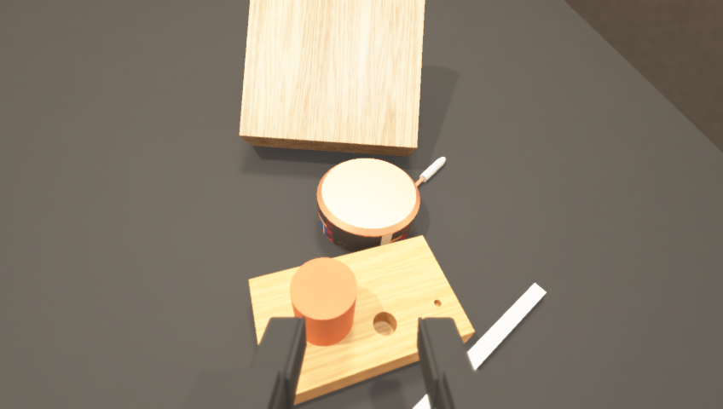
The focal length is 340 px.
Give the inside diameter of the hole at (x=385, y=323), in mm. 16 millimeters.
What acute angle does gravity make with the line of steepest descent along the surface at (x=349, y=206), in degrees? 90°.
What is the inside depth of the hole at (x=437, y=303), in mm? 6 millimeters.
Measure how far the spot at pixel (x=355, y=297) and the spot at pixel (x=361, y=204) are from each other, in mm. 97 millimeters.
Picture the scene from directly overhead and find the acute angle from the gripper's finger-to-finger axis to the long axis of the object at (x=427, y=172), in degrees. 50°.
